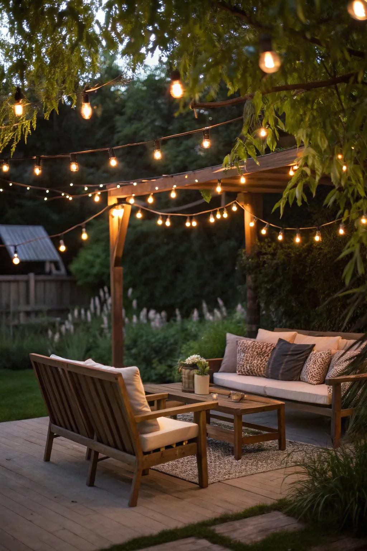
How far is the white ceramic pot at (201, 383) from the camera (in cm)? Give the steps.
Endpoints: (201, 375), (201, 395)
Real span ≈ 18.1 cm
Span in the image = 395 - 375 = 20 px
Focal length ≈ 680 px
Distance from the camera = focal length * real span / span in the image = 680 * 18.1 / 20 = 615.4 cm
